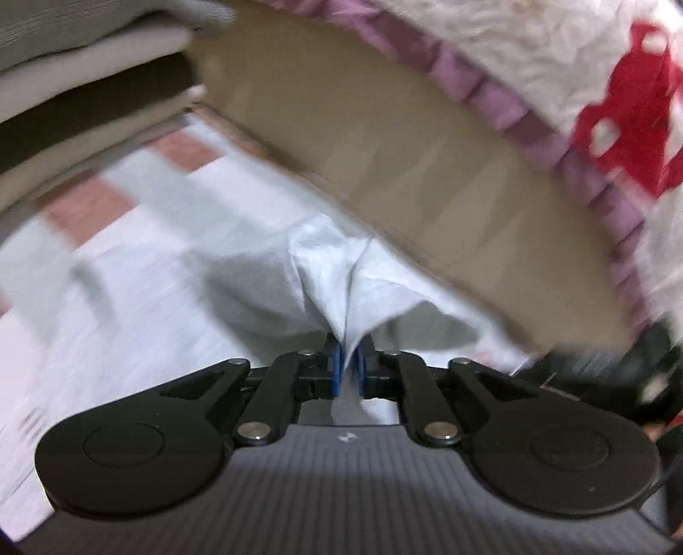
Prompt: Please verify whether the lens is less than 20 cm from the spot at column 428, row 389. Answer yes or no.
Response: Yes

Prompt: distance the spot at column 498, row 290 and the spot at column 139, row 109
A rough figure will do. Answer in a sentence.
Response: In the real scene, the spot at column 498, row 290 and the spot at column 139, row 109 are separated by 44 cm, point to point.

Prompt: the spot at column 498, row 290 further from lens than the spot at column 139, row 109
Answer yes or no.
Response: Yes

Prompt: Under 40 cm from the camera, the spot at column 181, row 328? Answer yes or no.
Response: Yes

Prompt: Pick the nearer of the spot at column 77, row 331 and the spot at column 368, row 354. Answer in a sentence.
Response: Of the two, the spot at column 77, row 331 and the spot at column 368, row 354, the one nearest the camera is the spot at column 368, row 354.

